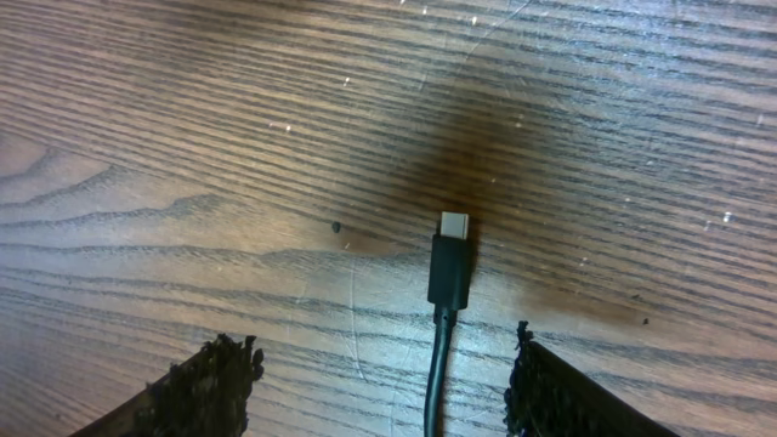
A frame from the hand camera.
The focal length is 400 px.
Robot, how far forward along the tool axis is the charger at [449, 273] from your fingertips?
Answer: 0.023 m
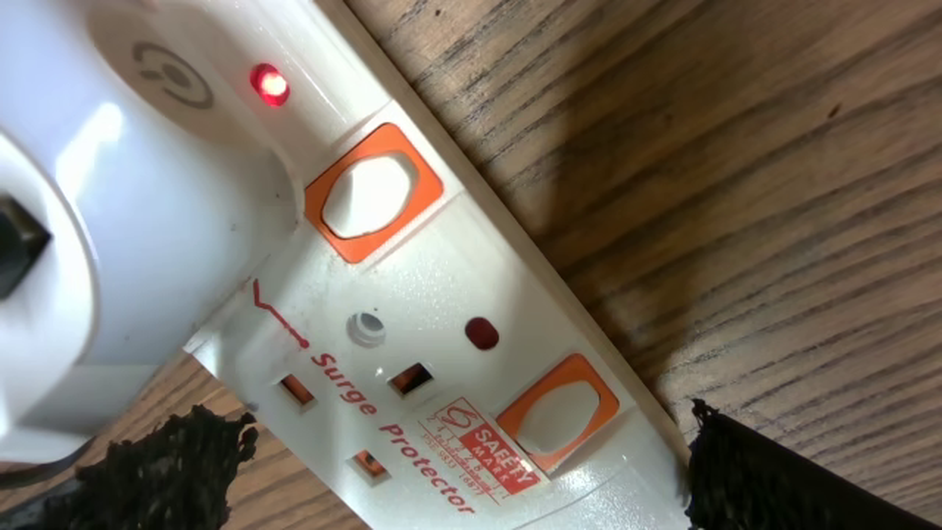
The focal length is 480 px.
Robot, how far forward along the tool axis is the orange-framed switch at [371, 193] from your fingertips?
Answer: 0.006 m
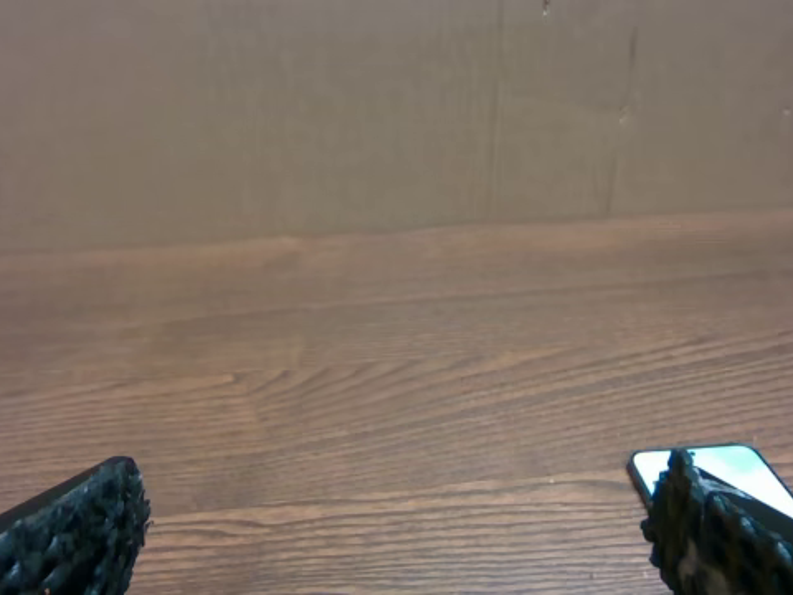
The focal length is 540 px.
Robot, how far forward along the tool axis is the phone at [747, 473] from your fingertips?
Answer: 0.149 m
